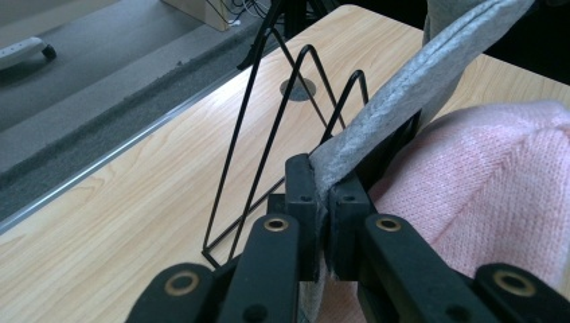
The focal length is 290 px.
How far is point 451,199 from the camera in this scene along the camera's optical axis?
0.10 m

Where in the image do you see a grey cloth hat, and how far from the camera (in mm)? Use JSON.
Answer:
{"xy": [430, 74], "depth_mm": 81}

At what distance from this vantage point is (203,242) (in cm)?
25.6

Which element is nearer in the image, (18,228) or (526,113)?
(526,113)

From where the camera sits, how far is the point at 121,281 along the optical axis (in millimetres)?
252

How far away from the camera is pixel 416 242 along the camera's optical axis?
63 mm

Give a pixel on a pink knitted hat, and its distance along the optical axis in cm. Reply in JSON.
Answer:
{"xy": [491, 182], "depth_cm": 9.5}

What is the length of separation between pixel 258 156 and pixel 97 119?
1.10 meters

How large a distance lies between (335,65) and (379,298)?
0.40m

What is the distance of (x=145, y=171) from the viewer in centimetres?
31.9

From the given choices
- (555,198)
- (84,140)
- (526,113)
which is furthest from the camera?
(84,140)

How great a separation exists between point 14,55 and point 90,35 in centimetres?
35.1

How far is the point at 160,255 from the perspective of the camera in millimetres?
265

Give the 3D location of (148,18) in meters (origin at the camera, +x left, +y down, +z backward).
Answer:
(0.747, -0.786, -1.592)

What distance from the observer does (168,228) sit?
281mm

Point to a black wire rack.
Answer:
(280, 115)

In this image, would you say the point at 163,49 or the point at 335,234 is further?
the point at 163,49

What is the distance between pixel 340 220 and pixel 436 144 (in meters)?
0.06

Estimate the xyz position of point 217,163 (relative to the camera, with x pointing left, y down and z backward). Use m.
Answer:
(0.075, 0.003, -0.325)

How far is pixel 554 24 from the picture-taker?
975 millimetres
